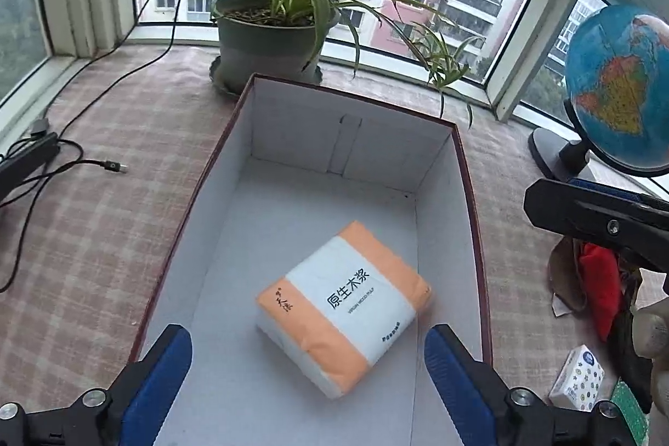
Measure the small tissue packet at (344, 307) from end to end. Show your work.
True size: about 8.3 cm
Edges: (300, 263), (386, 349)
Size in pixels = sqrt((386 - 300)^2 + (349 - 263)^2) = 122 px
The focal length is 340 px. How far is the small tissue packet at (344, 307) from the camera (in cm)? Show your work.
Depth = focal length * true size / size in pixels = 340 * 8.3 / 122 = 23.1 cm
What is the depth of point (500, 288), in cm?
30.5
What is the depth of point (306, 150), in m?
0.322
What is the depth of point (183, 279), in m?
0.196
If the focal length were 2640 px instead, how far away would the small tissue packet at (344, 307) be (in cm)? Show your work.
Depth = focal length * true size / size in pixels = 2640 * 8.3 / 122 = 179.6 cm
